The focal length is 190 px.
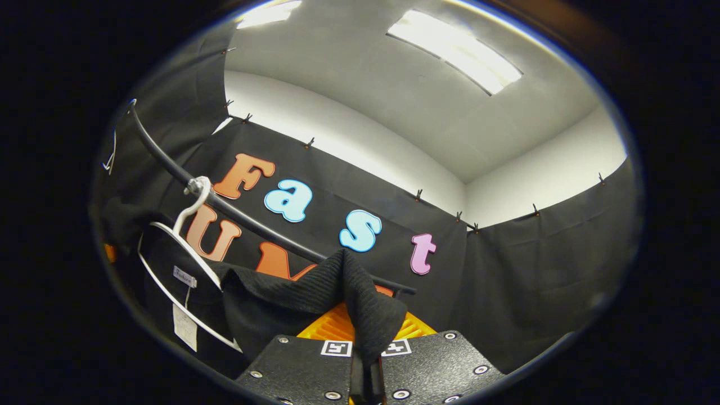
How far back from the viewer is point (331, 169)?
1.095m

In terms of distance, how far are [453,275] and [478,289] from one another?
23.5 centimetres

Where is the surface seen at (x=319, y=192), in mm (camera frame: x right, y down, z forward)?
(-232, -90, 992)

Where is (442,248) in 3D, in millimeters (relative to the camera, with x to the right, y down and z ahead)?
(543, 313, 1077)

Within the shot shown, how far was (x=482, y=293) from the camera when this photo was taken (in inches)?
33.47

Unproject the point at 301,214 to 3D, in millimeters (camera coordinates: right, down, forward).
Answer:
(-314, 44, 907)

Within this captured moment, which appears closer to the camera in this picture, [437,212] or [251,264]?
[251,264]

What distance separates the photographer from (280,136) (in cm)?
109.2

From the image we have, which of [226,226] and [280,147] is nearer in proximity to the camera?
[226,226]

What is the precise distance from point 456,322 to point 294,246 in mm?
1215

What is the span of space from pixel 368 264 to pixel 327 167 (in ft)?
2.296

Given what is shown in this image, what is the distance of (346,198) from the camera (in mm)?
1026

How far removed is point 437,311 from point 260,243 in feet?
3.625

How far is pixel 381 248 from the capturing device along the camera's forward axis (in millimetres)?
940

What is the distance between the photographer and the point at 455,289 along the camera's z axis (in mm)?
963

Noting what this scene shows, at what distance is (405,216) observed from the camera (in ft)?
3.599

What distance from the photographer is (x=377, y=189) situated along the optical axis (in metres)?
1.137

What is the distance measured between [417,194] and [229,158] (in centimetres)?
131.9

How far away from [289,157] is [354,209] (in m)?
0.560

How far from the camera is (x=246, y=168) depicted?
89.9 centimetres

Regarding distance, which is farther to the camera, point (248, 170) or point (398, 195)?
point (398, 195)
